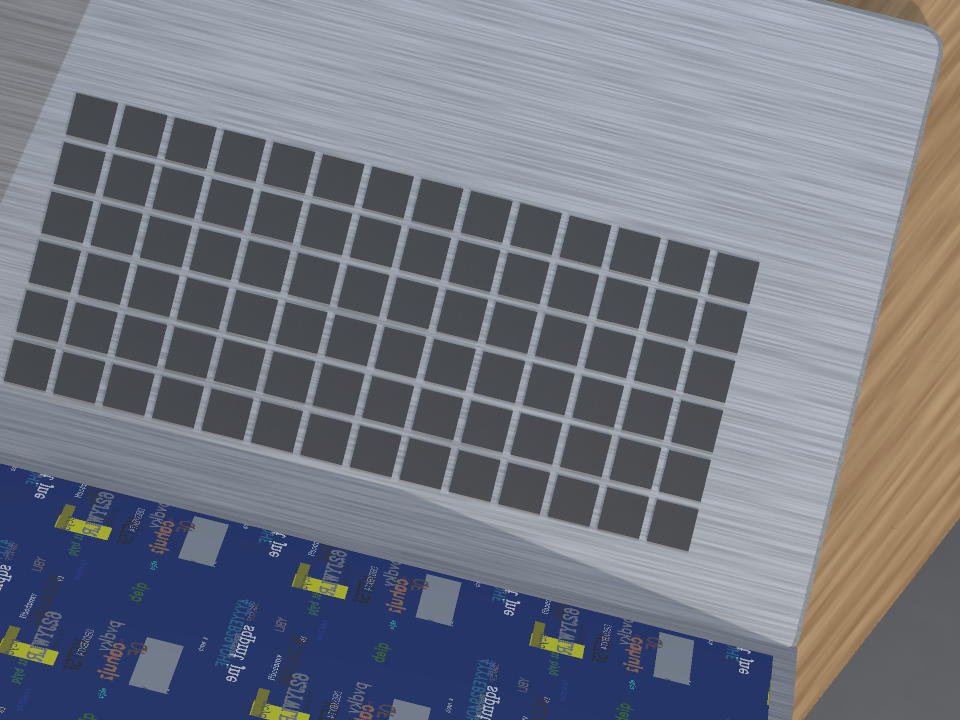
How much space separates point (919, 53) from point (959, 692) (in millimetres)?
762

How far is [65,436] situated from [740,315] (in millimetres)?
256

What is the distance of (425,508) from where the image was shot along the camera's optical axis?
1340 millimetres

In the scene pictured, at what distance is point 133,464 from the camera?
134.1cm

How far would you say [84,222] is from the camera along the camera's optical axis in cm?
134.2

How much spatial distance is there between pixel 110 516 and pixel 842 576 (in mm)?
275

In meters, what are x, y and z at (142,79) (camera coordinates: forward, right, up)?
(1.345, -0.126, 0.105)

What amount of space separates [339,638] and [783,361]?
20.1 cm

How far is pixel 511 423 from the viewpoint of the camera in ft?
4.400

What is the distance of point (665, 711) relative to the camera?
1.280 meters

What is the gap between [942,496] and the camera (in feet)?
4.443

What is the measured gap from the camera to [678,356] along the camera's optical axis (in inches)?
52.80

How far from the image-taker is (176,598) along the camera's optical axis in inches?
50.24

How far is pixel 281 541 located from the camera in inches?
52.21

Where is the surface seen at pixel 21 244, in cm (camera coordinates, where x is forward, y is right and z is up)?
(134.3, -17.1, 4.3)

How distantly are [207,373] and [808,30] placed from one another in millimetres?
259

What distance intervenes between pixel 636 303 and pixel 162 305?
177 millimetres

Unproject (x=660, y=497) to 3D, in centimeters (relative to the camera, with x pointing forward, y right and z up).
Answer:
(134.0, 6.7, -5.1)
